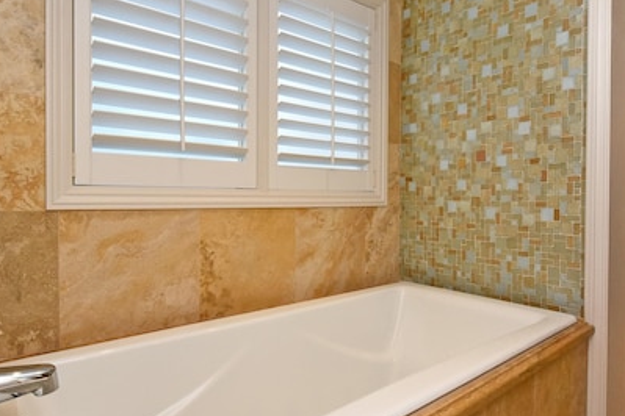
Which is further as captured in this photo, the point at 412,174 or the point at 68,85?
the point at 412,174

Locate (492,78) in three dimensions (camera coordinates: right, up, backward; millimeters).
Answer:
(788, 561, -1827)

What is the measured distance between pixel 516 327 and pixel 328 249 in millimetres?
841

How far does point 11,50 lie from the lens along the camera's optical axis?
1.25m

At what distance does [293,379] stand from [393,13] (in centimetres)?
183

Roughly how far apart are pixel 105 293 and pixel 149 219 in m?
0.26

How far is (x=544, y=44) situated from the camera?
1648 mm

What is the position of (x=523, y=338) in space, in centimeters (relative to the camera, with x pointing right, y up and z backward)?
(64, -40, -126)

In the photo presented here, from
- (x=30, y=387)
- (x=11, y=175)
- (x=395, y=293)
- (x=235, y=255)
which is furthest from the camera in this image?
(x=395, y=293)

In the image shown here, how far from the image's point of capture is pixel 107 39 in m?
1.39

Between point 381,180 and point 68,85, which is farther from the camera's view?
point 381,180

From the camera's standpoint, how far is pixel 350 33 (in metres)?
2.06

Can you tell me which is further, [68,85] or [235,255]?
[235,255]

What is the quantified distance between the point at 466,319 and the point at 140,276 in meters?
1.25

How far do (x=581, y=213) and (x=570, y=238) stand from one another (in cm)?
10

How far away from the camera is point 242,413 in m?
1.41

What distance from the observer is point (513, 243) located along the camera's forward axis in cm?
177

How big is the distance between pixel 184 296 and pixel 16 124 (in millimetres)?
718

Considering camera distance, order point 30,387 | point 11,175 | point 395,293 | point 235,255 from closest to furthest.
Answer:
point 30,387, point 11,175, point 235,255, point 395,293

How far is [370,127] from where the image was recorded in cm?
214

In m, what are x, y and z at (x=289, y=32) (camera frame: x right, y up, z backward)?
(-0.09, 0.74, -1.83)

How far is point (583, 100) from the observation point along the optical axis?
5.04 ft

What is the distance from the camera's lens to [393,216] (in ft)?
7.40
